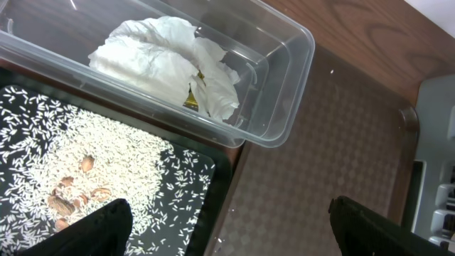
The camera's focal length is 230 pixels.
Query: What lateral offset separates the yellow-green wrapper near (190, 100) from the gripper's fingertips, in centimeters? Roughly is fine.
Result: 4 cm to the left
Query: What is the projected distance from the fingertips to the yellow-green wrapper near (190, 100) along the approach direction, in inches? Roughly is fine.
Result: 6 in
